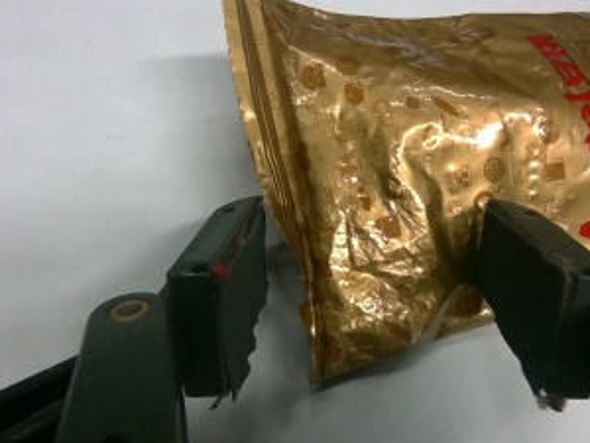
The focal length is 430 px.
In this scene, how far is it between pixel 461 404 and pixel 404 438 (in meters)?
0.016

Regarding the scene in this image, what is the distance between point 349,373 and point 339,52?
75 millimetres

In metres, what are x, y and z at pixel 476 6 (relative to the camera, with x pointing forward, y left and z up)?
(0.165, -0.073, 0.087)

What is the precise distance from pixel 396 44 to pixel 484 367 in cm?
8.1

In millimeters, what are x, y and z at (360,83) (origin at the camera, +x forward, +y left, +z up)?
(97, -15, 32)

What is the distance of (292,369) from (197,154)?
0.063m

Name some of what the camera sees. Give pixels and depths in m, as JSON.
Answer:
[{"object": "gold foil packet", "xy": [469, 150], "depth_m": 0.095}]

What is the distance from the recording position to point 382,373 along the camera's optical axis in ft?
0.329

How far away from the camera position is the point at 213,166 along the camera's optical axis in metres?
0.120

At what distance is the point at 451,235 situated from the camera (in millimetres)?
85

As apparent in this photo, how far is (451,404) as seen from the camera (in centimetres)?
9.8

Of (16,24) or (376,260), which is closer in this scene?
(376,260)

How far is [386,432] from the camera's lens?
94 mm

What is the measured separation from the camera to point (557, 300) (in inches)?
2.51

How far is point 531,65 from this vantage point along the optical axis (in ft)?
0.346

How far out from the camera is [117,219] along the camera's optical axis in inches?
4.33

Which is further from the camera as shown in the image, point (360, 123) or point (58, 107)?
point (58, 107)

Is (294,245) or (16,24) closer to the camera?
(294,245)
